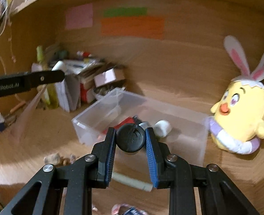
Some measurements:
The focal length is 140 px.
measured depth of the small dark bottle located at (130, 136): 112 mm
measured depth of the spot at pixel (182, 44): 327 mm
camera range to the spot at pixel (36, 111): 415 mm
depth gap the spot at pixel (105, 89) vs the spot at pixel (169, 119): 67 mm
camera range to the spot at pixel (165, 98): 435 mm
spatial distance the spot at pixel (47, 10) to the small dark bottle located at (130, 136): 618 mm
distance camera to the pale green tube located at (131, 180): 240 mm
